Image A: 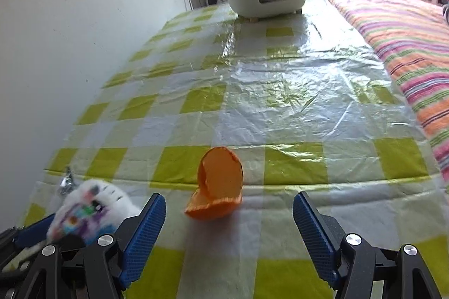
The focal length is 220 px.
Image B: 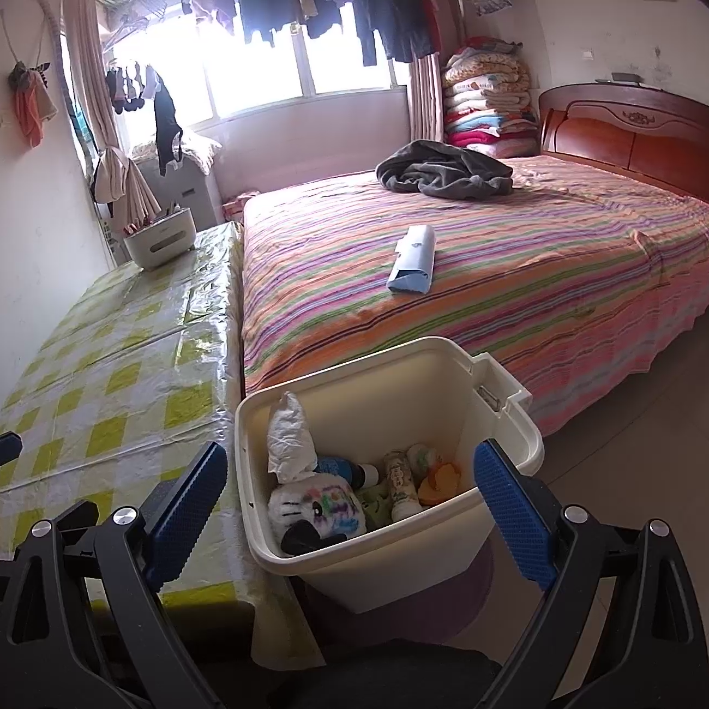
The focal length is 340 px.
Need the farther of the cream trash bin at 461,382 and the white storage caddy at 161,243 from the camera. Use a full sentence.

Of the cream trash bin at 461,382 and the white storage caddy at 161,243, the more distant from the viewpoint is the white storage caddy.

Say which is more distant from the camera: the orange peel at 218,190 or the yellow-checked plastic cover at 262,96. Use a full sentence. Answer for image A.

Between the orange peel at 218,190 and the yellow-checked plastic cover at 262,96, the greater distance from the camera belongs to the yellow-checked plastic cover.

